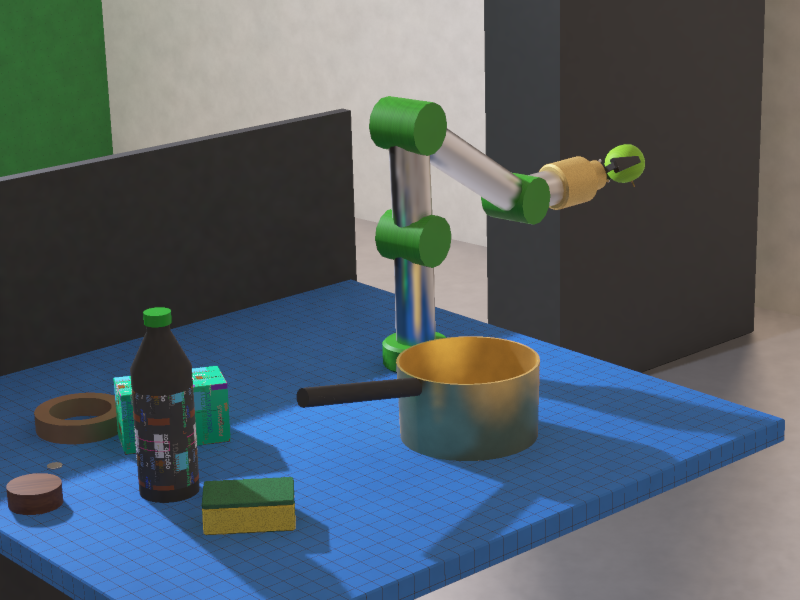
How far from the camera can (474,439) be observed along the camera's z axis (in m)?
2.11

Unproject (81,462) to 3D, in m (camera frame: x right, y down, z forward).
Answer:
(-0.373, 0.190, 2.145)

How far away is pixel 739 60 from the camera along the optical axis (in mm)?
4208

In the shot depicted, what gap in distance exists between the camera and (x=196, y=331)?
2592 millimetres

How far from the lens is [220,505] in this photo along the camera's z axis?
6.345 feet

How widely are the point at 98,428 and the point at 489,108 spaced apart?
1.98 metres

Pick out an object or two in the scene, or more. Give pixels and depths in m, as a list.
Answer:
- cylinder [34,494]: 2.001 m

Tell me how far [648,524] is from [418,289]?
1230 mm

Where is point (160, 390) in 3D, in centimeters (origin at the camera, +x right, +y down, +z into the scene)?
(-26.0, 9.8, 198.8)

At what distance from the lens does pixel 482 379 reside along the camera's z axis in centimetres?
225.8

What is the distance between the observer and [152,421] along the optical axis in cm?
200.0

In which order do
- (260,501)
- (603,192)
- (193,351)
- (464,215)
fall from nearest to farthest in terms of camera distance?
(260,501) < (193,351) < (603,192) < (464,215)

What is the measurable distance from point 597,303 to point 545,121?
44.3 cm

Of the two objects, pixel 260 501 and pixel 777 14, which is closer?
pixel 260 501

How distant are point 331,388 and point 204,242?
25.45 inches

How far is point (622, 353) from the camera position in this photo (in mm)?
4156

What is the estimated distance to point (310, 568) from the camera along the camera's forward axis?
1.86 metres

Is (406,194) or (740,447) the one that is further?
(406,194)
